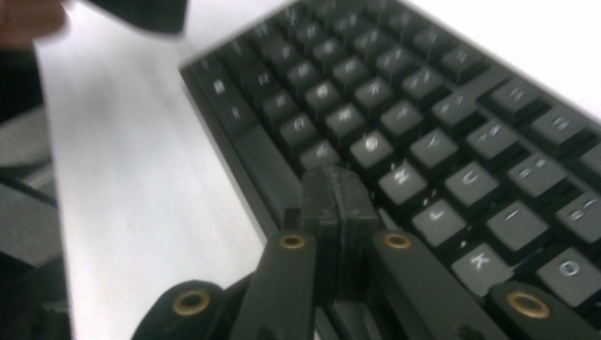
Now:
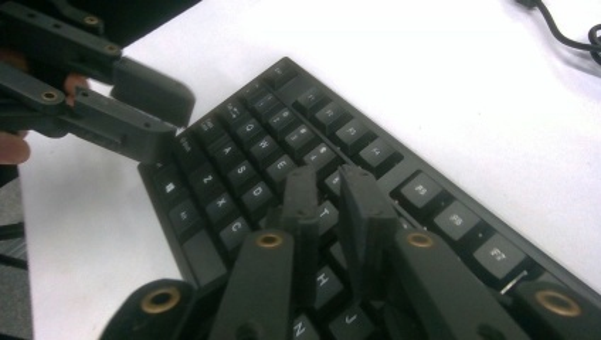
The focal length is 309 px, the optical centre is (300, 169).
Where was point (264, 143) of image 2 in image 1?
[328, 48]
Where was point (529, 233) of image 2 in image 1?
out of view
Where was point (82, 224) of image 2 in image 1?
[112, 128]
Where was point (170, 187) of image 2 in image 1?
[218, 84]
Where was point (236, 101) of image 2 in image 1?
[293, 7]
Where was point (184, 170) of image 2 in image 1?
[235, 71]
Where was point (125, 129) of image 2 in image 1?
moved
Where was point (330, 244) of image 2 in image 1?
[411, 144]
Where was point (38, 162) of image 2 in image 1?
[61, 67]
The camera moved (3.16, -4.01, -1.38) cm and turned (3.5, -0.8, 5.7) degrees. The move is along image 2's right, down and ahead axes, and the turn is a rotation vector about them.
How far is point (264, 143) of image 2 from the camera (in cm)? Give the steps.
In image 1: (328, 48)
Lens distortion: small
Without the rotation = (328, 48) rotated by (-3.5, 0.8, -5.7) degrees = (321, 67)
Parallax in y = 67 - 143 = -76 px
Pixels from centre = 67 - 169 = -102 px
Depth = (focal length * move down - pixels from centre * move ahead) / parallax = (309 * (-4.01) - (-102) * (-1.38)) / (-76) = (-1239.09 - 140.76) / (-76) = -1379.85 / (-76) = 18.2 cm
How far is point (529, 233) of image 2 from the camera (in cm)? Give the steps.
In image 1: out of view, so can't triangulate
Depth ≈ 13.7 cm
